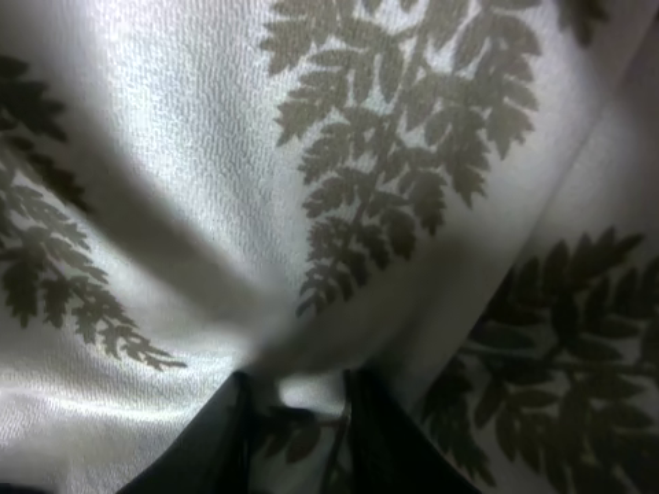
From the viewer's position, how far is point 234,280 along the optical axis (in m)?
0.088

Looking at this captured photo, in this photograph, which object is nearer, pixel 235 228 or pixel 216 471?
pixel 216 471

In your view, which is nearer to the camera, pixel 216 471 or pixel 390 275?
pixel 216 471

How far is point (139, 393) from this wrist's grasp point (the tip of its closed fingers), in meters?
0.036

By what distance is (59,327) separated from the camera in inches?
3.50

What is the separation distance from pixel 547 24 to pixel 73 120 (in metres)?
0.082

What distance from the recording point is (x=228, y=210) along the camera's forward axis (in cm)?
8.3

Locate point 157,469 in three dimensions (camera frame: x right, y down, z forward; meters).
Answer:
(-0.022, 0.029, 0.056)

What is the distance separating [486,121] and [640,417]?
0.210 feet

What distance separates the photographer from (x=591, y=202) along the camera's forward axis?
0.276 ft

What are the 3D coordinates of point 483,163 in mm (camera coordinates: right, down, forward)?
(27, -15, 81)

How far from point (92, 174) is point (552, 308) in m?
0.092

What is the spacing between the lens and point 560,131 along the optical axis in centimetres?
8.0

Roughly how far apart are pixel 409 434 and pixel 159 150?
6.4 cm

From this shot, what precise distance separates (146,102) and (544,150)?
0.071 m

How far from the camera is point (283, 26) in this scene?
72 mm

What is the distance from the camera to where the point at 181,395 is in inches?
3.78

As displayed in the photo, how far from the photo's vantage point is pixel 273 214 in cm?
8.4

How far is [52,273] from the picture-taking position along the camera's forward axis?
0.282 ft

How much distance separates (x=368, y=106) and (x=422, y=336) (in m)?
0.047

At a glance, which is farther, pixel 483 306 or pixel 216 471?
pixel 483 306

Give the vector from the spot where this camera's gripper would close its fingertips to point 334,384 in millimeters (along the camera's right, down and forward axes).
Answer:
(7, -5, 1)

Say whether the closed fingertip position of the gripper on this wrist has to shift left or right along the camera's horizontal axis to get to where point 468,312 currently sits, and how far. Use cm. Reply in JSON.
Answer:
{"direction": "right", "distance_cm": 3.4}

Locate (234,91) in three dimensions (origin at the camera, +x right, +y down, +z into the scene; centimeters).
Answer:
(-1.7, -2.7, 7.6)
